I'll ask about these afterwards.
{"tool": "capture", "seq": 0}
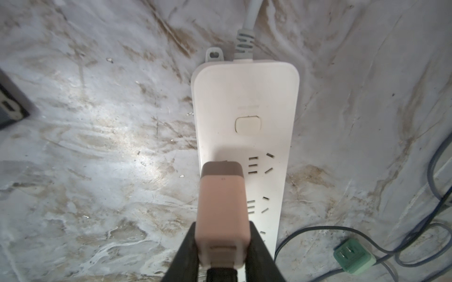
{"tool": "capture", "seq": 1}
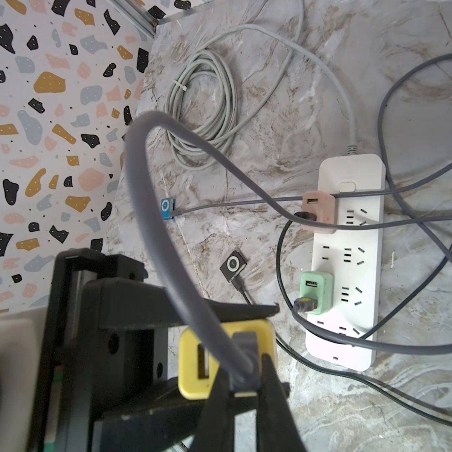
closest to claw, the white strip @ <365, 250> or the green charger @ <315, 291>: the green charger
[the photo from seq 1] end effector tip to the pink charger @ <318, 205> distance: 20.7 centimeters
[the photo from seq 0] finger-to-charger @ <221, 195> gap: 3.0 centimeters
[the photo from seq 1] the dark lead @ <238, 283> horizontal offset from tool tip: 1.5 centimeters left
